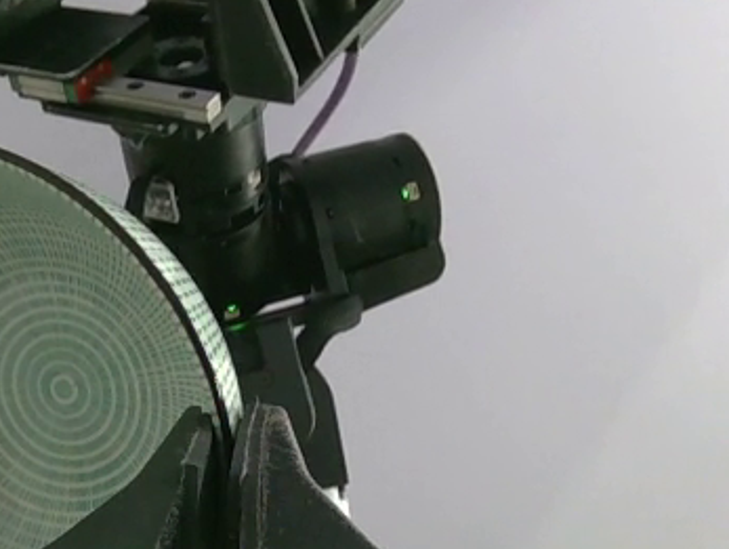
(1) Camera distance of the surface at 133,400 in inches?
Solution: approximately 6.4 inches
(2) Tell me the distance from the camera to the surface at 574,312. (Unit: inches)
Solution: approximately 25.9 inches
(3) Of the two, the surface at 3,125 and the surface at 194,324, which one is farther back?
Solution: the surface at 3,125
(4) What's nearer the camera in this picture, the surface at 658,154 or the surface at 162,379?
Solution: the surface at 162,379
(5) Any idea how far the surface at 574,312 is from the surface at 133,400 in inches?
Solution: approximately 21.2 inches
